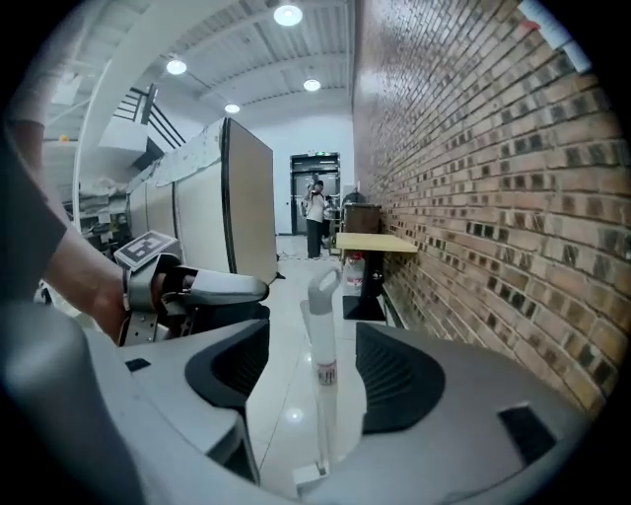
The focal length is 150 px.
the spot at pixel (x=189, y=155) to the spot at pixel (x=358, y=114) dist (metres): 4.23
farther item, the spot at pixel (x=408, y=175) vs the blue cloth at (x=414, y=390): Not in the image
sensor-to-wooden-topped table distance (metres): 1.08
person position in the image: (x=315, y=212)
